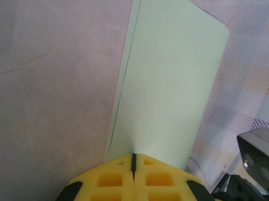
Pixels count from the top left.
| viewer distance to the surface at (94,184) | 6 centimetres. |
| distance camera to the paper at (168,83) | 9 centimetres. |
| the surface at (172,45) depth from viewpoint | 8 centimetres. |
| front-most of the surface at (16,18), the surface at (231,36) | The surface at (16,18). |
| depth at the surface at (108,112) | 7 centimetres. |
